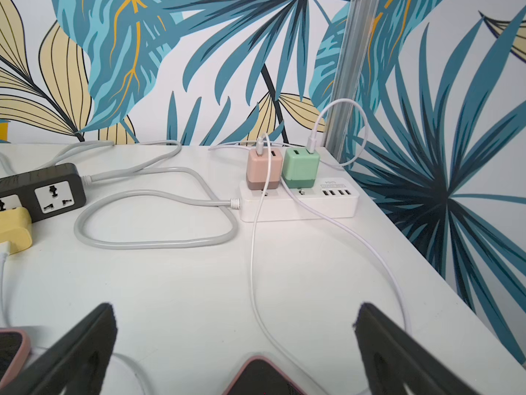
- the yellow charger located at (6, 225) side-to-side offset: 0.239 m left
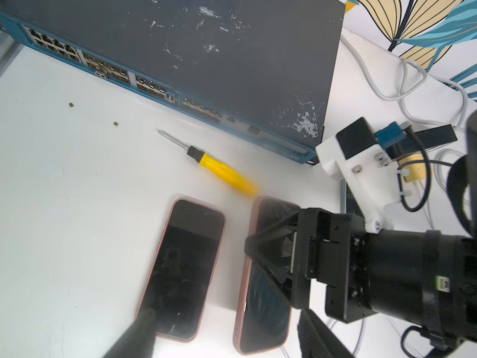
- the phone located at (179, 278) side-to-side offset: 0.055 m left
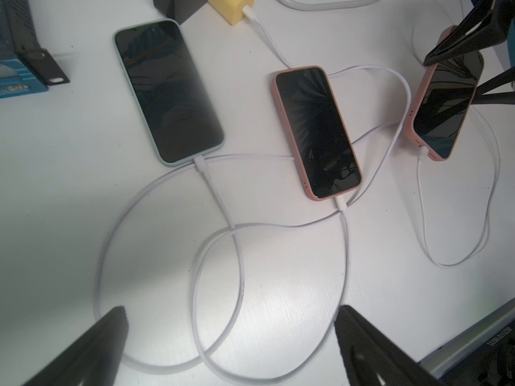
- the small display located at (167, 86) side-to-side offset: 0.065 m left
